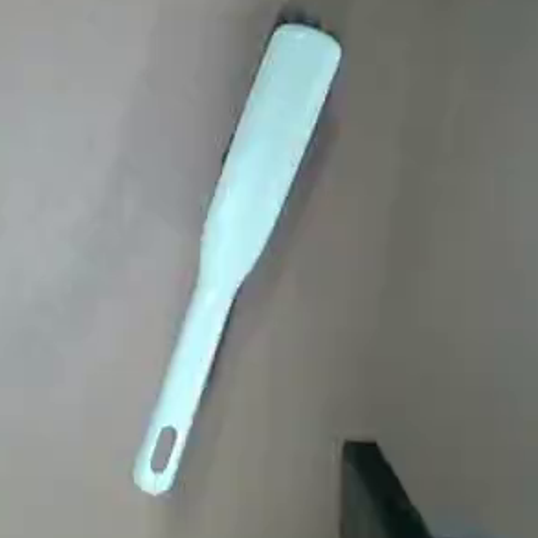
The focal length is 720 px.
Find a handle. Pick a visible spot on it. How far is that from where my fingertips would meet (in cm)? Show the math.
Where the fingertips would meet: at (136, 452), depth ≈ 15.6 cm
Handle: at (204, 320), depth ≈ 41.6 cm
Forward = object depth − fingertip depth = 41.6 − 15.6 = 26.0 cm
Right of the fingertips ≈ 2.6 cm
Down from the fingertips ≈ 0.7 cm
Straight-line distance = √(forward² + right² + down²) = √(26.0² + 2.6² + 0.7²) = 26.1 cm
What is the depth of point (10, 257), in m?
0.470
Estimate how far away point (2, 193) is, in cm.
45.9
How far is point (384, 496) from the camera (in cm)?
11.6
